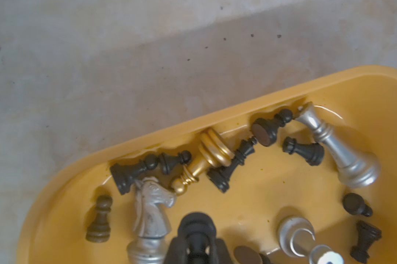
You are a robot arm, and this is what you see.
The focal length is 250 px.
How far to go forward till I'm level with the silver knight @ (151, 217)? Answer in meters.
0.05 m.
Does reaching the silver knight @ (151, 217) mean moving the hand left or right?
Left.
